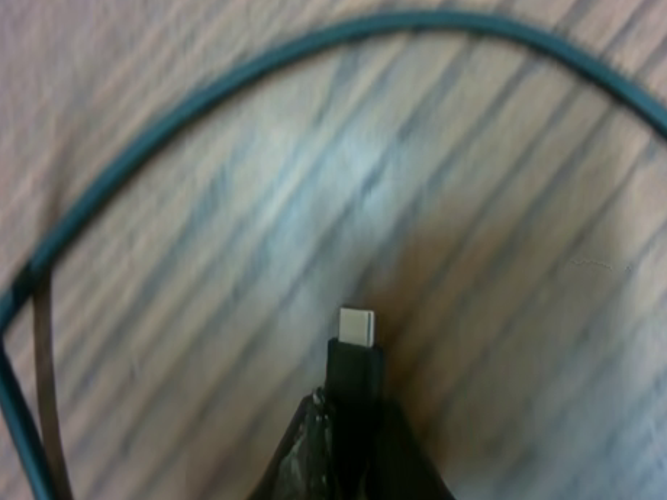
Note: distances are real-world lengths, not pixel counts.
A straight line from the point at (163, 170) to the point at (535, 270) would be 8.2 centimetres long.
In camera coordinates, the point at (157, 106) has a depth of 10.5 centimetres.
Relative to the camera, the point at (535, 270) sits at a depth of 9.4 centimetres.
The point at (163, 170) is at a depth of 10.4 centimetres.
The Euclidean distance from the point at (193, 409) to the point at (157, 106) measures 6.6 centimetres.
